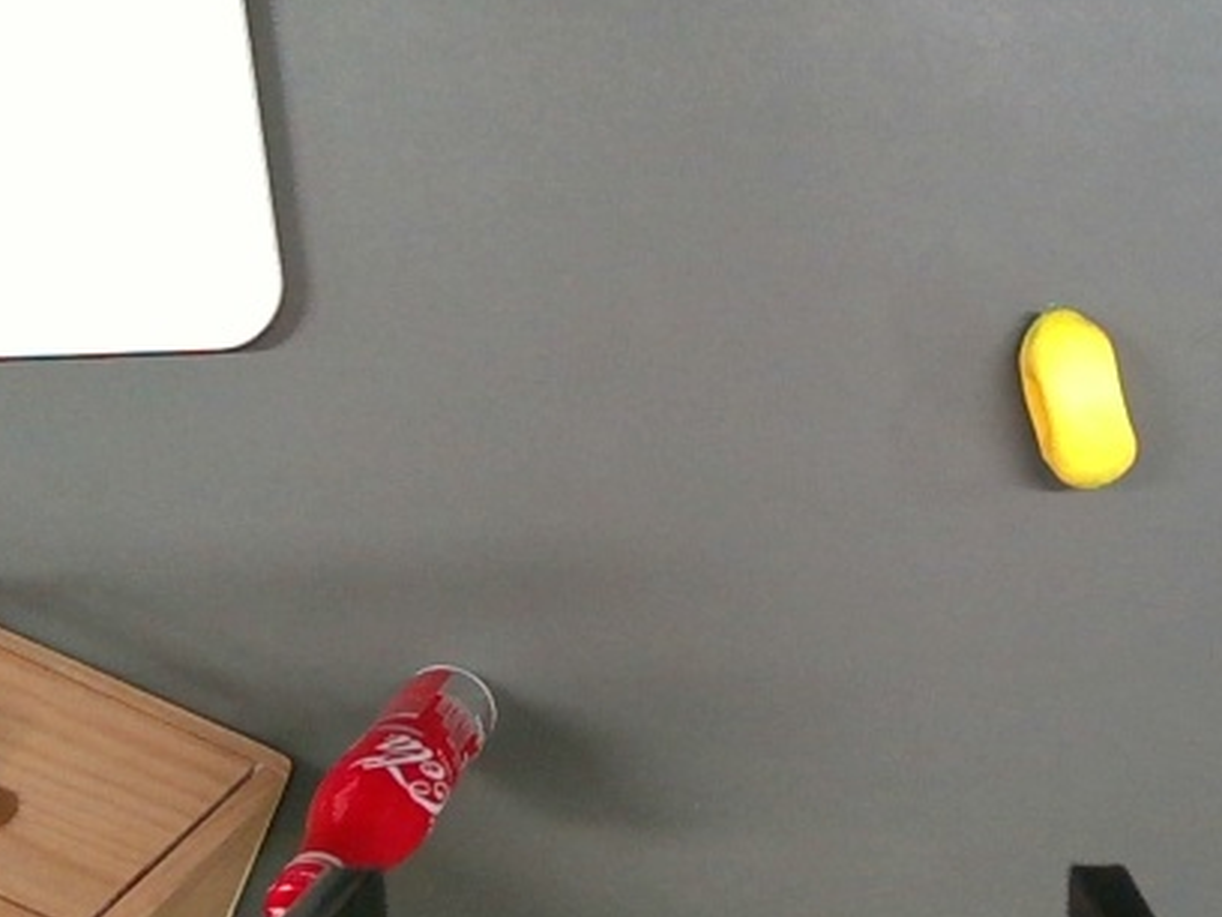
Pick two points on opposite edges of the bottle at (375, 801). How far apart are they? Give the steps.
Physical size ≈ 5.1 cm
Opposite edges: (331, 773), (427, 834)
Size in pixels = √((427 - 331)² + (834 - 773)²) = 114 px
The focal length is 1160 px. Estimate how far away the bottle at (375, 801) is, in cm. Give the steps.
Distance = focal length × physical size / size in pixels = 1160 × 5.1 / 114 = 51.9 cm
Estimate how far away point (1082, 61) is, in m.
0.533
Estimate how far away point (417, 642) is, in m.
0.609
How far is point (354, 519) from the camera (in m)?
0.592
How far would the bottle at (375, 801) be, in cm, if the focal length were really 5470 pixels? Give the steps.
Distance = focal length × physical size / size in pixels = 5470 × 5.1 / 114 = 244.7 cm
